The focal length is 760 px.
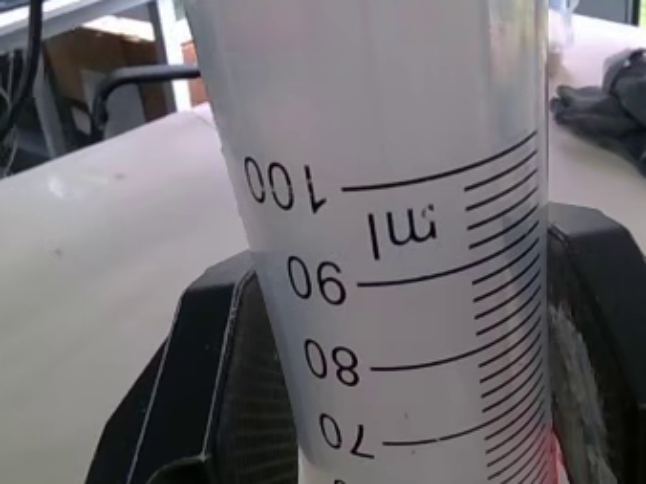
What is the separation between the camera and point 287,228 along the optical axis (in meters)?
0.07

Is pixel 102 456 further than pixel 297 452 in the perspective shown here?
No

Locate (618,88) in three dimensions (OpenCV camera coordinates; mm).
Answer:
(191, -99, 482)

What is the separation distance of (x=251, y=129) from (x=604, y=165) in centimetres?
44.6

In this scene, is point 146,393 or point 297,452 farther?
point 297,452

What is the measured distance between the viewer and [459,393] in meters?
0.08

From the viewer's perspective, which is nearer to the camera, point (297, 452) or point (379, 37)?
point (379, 37)

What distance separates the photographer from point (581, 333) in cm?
7.4

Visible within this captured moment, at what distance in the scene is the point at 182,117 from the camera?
2.043 ft

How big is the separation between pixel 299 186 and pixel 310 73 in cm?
1.1

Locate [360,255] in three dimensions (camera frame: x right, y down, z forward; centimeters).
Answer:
(0.4, 0.1, 7.3)

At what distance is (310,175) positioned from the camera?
70 mm

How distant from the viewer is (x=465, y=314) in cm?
7.6

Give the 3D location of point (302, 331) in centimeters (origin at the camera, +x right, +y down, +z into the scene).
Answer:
(-0.2, 0.9, 8.0)

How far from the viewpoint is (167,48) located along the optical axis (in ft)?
4.18

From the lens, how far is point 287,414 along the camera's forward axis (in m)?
0.09

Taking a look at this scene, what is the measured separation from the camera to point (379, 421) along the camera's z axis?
0.08 meters

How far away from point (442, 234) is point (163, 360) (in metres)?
0.03
